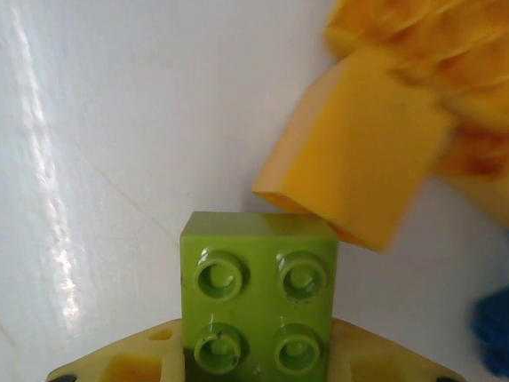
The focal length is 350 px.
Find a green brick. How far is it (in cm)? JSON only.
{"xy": [258, 270], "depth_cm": 6.9}
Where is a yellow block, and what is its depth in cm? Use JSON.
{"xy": [353, 156], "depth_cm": 8.1}
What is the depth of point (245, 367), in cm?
7.3
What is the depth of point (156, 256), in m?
0.118
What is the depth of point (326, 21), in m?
0.108
